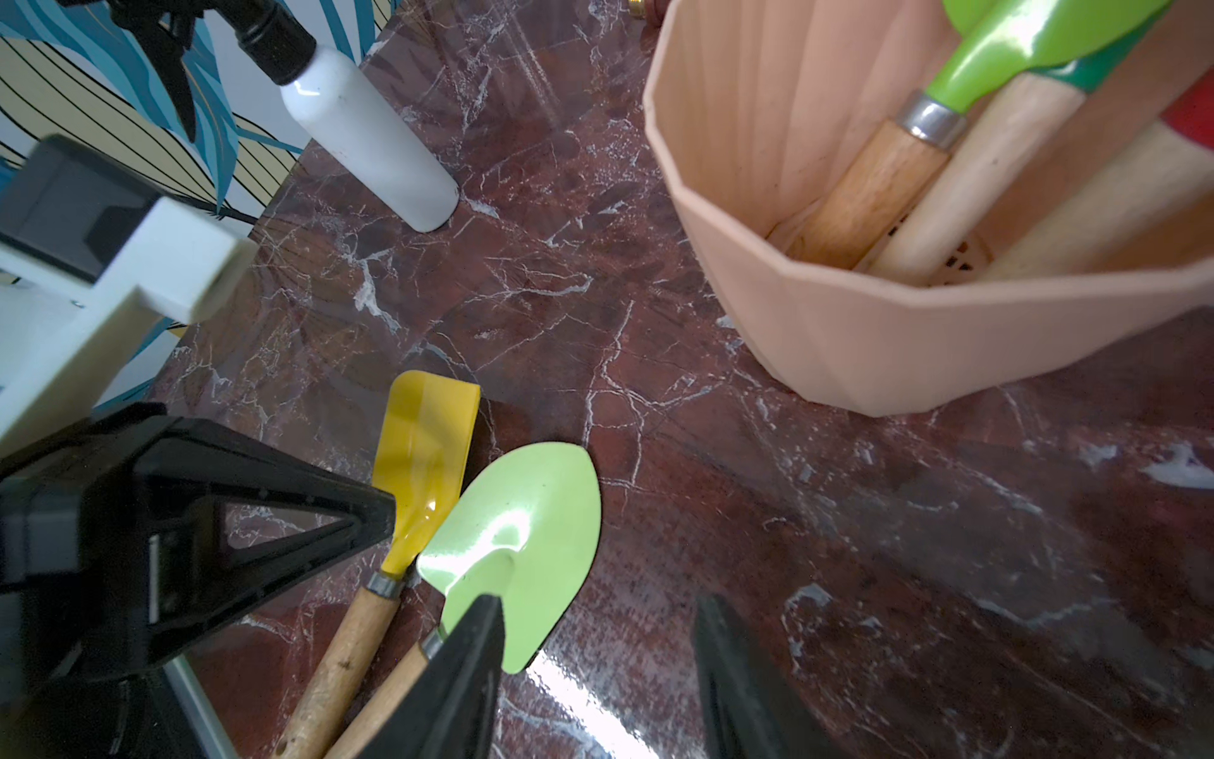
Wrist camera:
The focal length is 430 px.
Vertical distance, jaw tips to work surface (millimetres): 101
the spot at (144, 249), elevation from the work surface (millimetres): 155
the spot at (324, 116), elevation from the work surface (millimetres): 96
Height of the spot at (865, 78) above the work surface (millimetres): 57
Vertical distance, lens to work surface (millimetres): 201
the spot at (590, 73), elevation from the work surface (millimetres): 0
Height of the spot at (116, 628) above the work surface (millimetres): 120
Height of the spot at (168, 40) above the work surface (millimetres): 152
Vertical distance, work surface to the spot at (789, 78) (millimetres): 71
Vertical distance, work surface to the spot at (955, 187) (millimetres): 76
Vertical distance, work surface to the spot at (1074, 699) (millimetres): 0
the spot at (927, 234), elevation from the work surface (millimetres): 67
